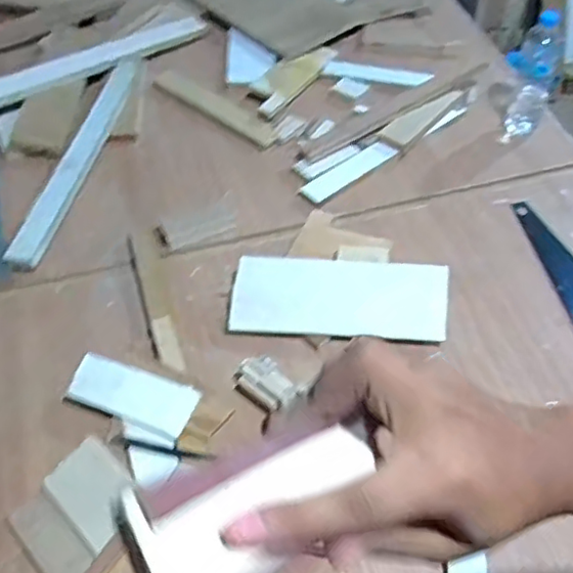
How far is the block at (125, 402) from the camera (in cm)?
80.4
